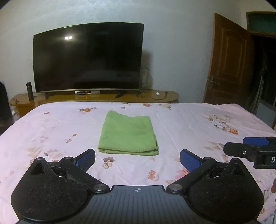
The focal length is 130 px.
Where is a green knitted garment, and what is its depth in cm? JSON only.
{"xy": [128, 133], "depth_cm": 58.0}
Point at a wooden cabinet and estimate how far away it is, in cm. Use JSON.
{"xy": [96, 98], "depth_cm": 120.7}
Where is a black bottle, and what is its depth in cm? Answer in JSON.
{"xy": [30, 90], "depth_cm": 110.4}
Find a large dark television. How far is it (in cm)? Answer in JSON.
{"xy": [88, 58], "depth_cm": 108.9}
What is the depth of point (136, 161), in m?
0.43
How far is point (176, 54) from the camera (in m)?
1.40
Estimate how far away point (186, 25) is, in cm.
122.3
